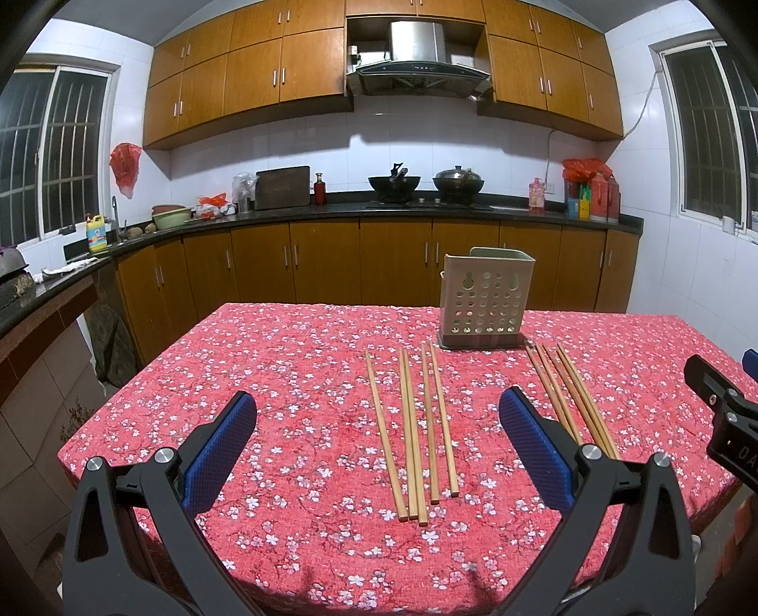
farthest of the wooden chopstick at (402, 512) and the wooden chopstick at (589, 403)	The wooden chopstick at (589, 403)
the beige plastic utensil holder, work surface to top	14.1 cm
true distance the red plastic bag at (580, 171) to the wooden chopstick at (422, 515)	233.6 cm
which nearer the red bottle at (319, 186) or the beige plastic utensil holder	The beige plastic utensil holder
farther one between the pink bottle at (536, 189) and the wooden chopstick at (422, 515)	The pink bottle
